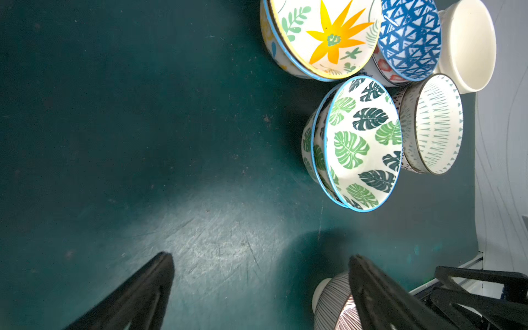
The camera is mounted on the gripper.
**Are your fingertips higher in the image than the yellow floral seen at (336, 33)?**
no

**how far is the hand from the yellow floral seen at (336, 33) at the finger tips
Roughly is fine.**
about 9 in

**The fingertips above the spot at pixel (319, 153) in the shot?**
no

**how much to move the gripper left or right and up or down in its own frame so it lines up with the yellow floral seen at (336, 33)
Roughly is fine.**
right 3 in, up 4 in

